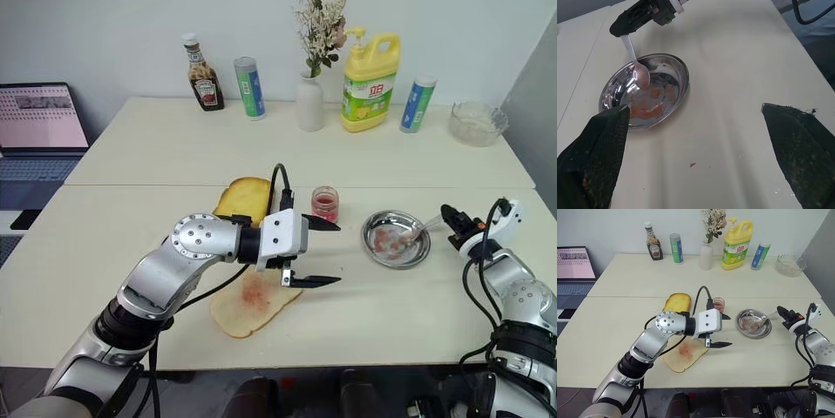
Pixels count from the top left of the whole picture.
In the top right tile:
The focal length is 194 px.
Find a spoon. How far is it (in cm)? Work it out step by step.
Position in the image: (636, 62)
Edges: (625, 35), (646, 88)
Apparent size = sqrt((646 - 625)^2 + (88 - 35)^2) = 57 px
Real size ≈ 9.2 cm
Depth = focal length * real size / apparent size = 194 * 9.2 / 57 = 31.3 cm
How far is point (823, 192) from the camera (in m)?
0.061
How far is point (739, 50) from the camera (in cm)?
29.5
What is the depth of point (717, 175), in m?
0.196
